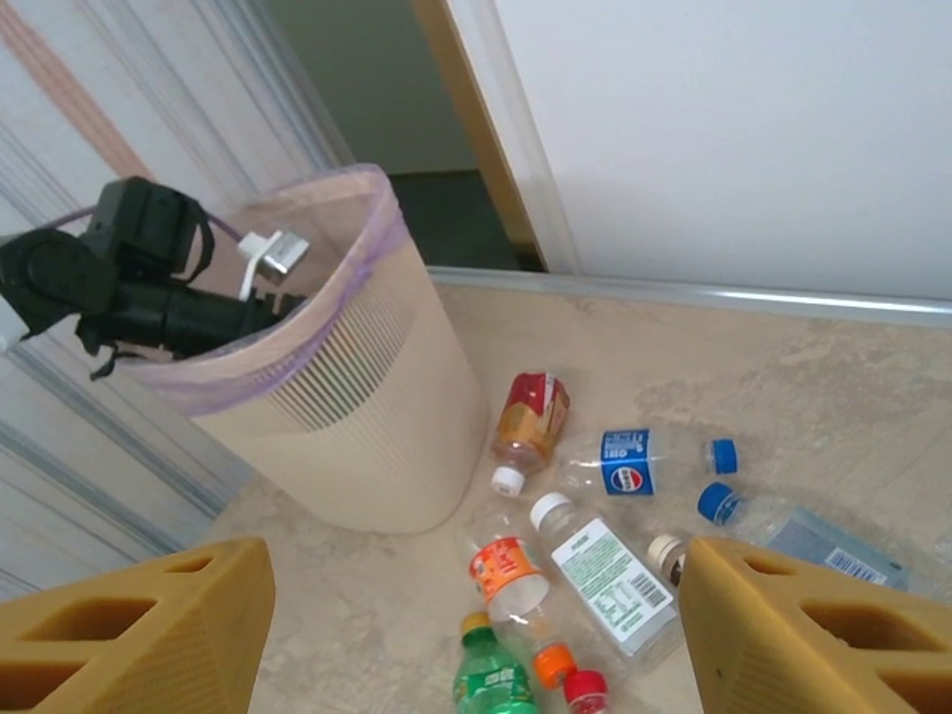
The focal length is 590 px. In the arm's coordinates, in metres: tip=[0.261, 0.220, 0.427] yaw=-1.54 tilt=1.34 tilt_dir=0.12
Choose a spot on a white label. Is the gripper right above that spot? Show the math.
White label: pixel (616, 586)
Going straight down, the gripper lands: below the picture
Gap right in the picture ≈ -0.031 m
Gap up in the picture ≈ 0.179 m
Picture right, in the arm's axes = (cos(yaw), sin(yaw)) = (cos(-1.54), sin(-1.54)) = (0.031, -1.000)
Picture up, in the arm's axes = (-sin(yaw), cos(yaw)) = (1.000, 0.031)
Move = gap right × picture right + gap up × picture up = -0.031 × (0.031, -1.000) + 0.179 × (1.000, 0.031) = (0.178, 0.037) m
Goal = tip + move = (0.261, 0.220) + (0.178, 0.037) = (0.439, 0.257) m
Length of the move = √(0.178² + 0.037²) = 0.182 m
Lined up (within 0.02 m)? 0.182 ≥ 0.02, so no
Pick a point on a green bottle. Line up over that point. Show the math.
Green bottle: pixel (491, 684)
Going straight down, the gripper lands: below the picture
Gap right in the picture ≈ -0.131 m
Gap up in the picture ≈ 0.116 m
Picture right, in the arm's axes = (cos(yaw), sin(yaw)) = (cos(-1.54), sin(-1.54)) = (0.031, -1.000)
Picture up, in the arm's axes = (-sin(yaw), cos(yaw)) = (1.000, 0.031)
Move = gap right × picture right + gap up × picture up = -0.131 × (0.031, -1.000) + 0.116 × (1.000, 0.031) = (0.112, 0.135) m
Goal = tip + move = (0.261, 0.220) + (0.112, 0.135) = (0.373, 0.355) m
Length of the move = √(0.112² + 0.135²) = 0.175 m
Already lined up (within 0.02 m)? 0.175 ≥ 0.02, so no
